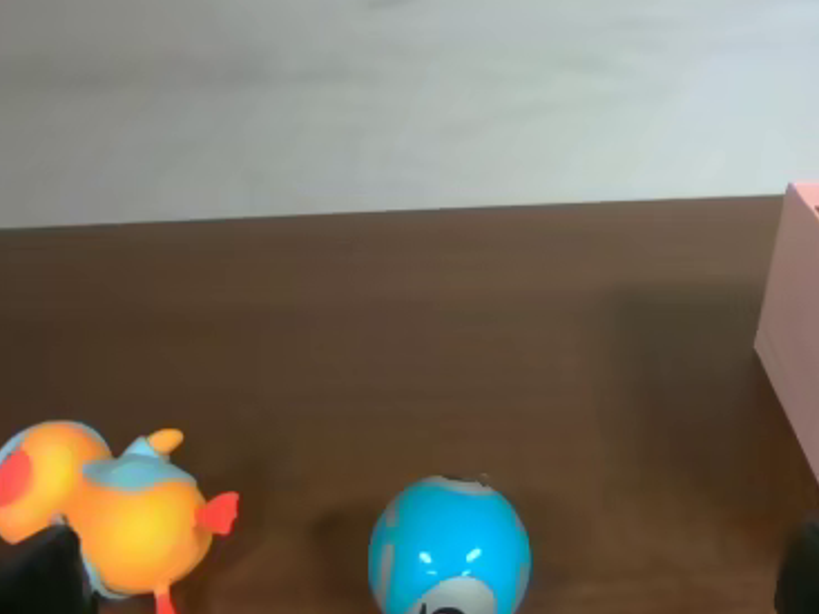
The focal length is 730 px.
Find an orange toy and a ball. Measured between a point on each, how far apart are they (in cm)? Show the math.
Orange toy: at (130, 503), depth ≈ 27.3 cm
Ball: at (447, 539), depth ≈ 24.4 cm
Offset in the image plane ≈ 12.0 cm
Depth offset = 27.3 - 24.4 = 2.9 cm
Total distance = √(offset in the image plane² + depth offset²) = √(12.0² + 2.9²) = 12.3 cm
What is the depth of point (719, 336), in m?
0.44
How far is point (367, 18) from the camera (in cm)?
54.4
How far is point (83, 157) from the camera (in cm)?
59.8
